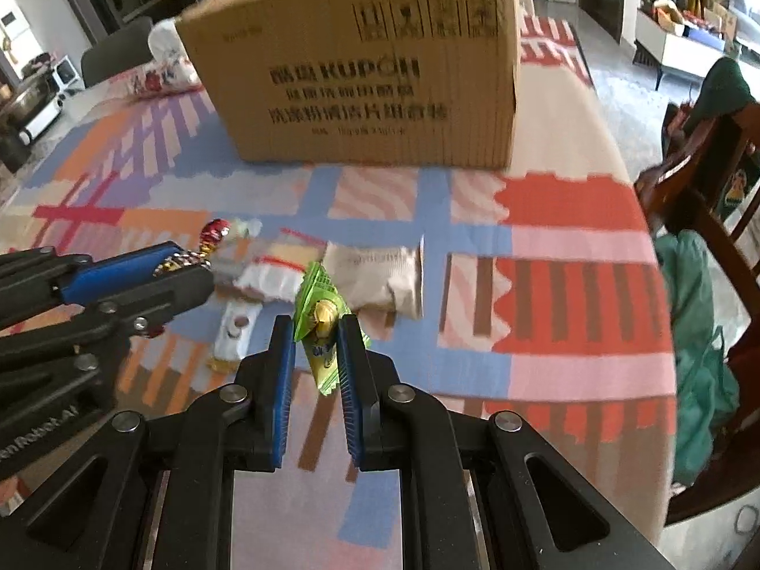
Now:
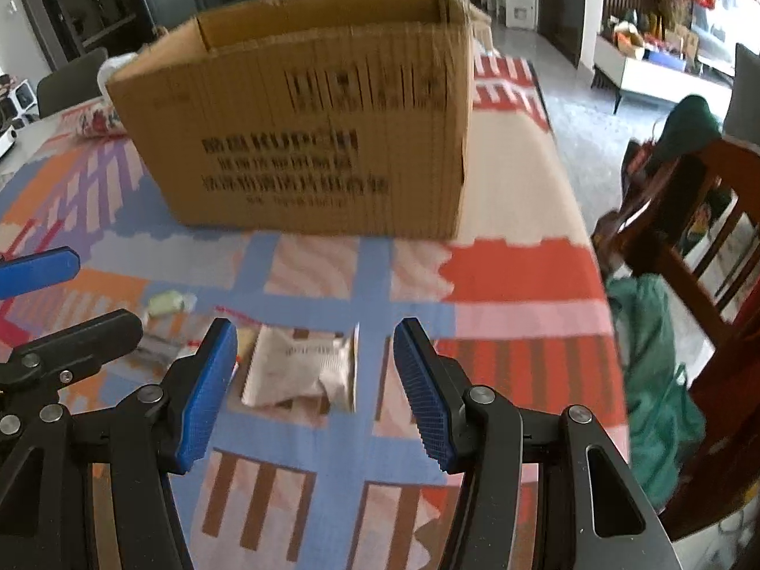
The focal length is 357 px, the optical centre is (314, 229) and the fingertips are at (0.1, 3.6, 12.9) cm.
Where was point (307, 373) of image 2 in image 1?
[376, 280]
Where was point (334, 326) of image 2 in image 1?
[399, 242]
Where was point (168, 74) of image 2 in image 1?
[238, 10]
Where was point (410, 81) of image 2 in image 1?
[465, 12]
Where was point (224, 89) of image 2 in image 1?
[294, 20]
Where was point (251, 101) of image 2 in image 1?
[320, 30]
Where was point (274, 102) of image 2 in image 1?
[342, 31]
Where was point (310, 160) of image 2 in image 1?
[374, 87]
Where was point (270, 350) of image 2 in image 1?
[338, 263]
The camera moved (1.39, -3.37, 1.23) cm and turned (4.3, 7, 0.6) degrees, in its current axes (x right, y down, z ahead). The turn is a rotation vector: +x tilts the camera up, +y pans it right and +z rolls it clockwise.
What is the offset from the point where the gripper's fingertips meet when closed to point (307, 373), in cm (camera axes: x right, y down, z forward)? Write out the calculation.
Same point in image 1: (376, 280)
Lens distortion: too large to triangulate
Depth by eye ≈ 17.0 cm
Right of the camera ≈ -0.4 cm
Down from the camera ≈ 7.3 cm
From the fingertips = (right, down, depth) − fingertips = (-0.4, 7.3, 17.0) − (0.1, 3.6, 12.9) = (-0.5, 3.7, 4.1) cm
Would the fingertips close on that exact spot? no
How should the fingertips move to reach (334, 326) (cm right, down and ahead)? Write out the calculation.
Same point in image 1: (399, 242)
Lens distortion: small
With the camera's turn undone = (399, 242) rotated by (-4.3, -7, -0.6) degrees = (355, 268)
Shift in y = 268 − 326 = -58 px
Pixels from centre = 268 − 229 = 39 px
Depth = (focal length × move down − pixels from centre × move ahead) ÷ shift = (357 × (-3.37) − 39 × 1.23) ÷ (-58) = (-1203.09 − 47.97) ÷ (-58) = -1251.06 ÷ (-58) = 21.6 cm
Right of the camera ≈ 1.2 cm
Down from the camera ≈ 6.1 cm
From the fingertips = (right, down, depth) − fingertips = (1.2, 6.1, 21.6) − (0.1, 3.6, 12.9) = (1.1, 2.5, 8.7) cm
Would the fingertips close on that exact spot? no
